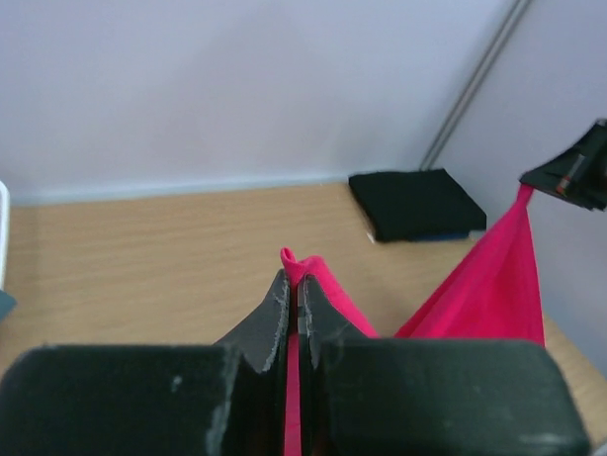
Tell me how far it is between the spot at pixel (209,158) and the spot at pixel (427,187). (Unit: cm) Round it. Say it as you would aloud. fifty-two centimetres
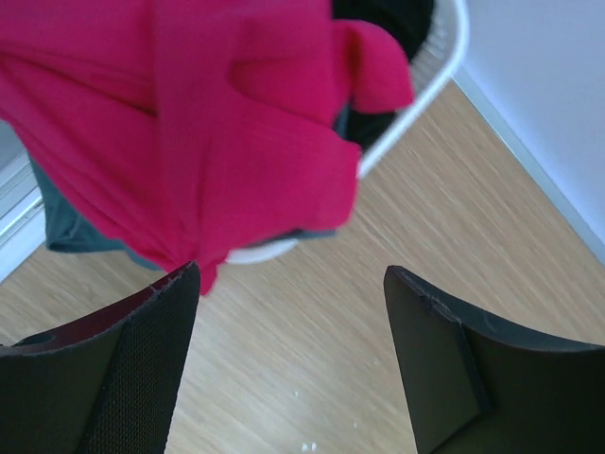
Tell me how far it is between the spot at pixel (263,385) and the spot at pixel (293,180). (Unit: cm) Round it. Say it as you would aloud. twenty-five centimetres
